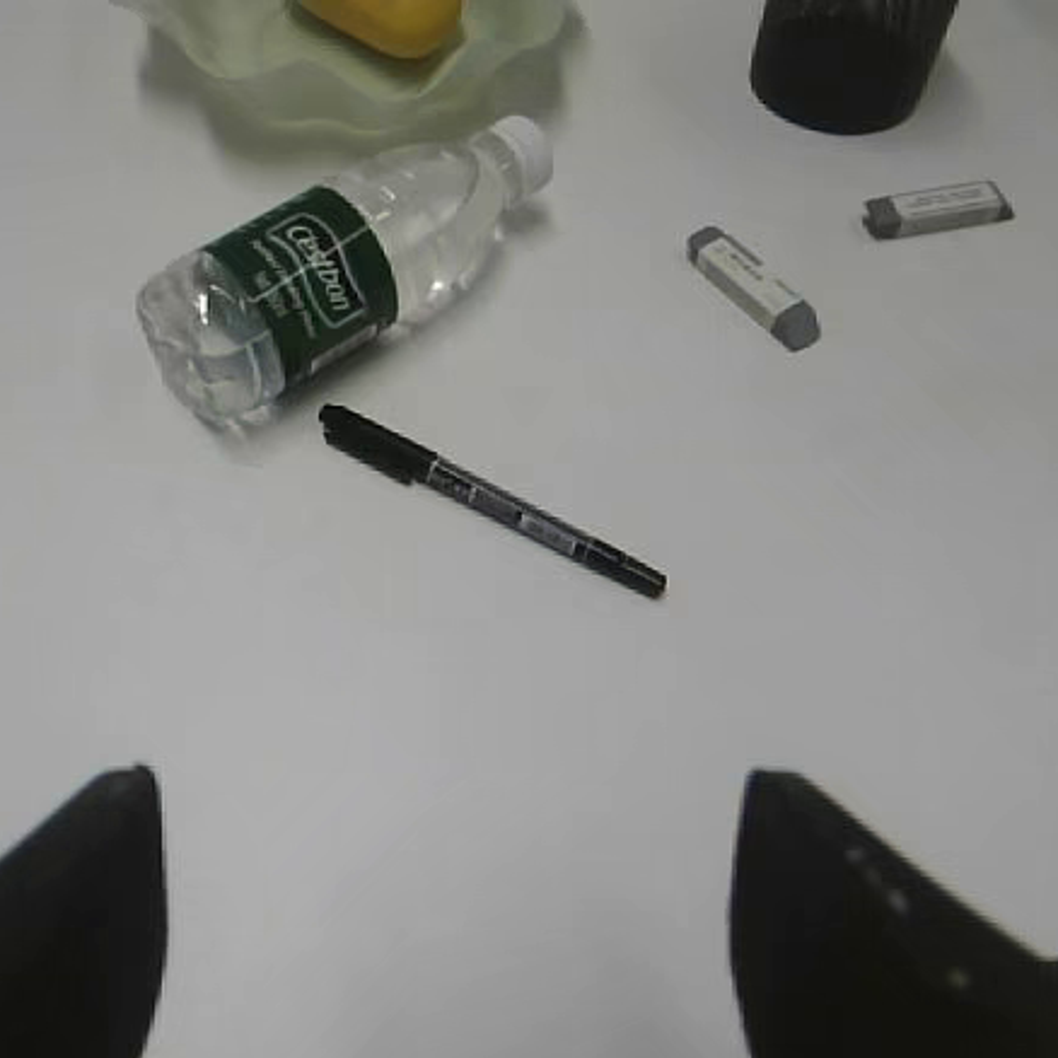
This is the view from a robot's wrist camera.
Q: Does a push to the left in the image carry the eraser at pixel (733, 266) toward or away from the bottle at pixel (382, 242)?
A: toward
Q: From the camera's view, does putting your hand on the right side of the eraser and pushing move the eraser toward the bottle at pixel (382, 242)?
A: yes
